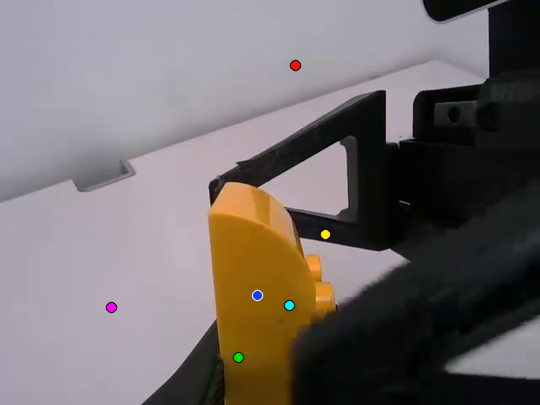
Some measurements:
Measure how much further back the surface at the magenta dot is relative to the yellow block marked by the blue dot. 8.6 in
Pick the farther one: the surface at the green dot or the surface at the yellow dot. the surface at the yellow dot
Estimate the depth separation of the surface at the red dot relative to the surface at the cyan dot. 18.7 in
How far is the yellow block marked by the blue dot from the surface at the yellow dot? 3.0 in
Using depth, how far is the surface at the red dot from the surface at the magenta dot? 17.5 in
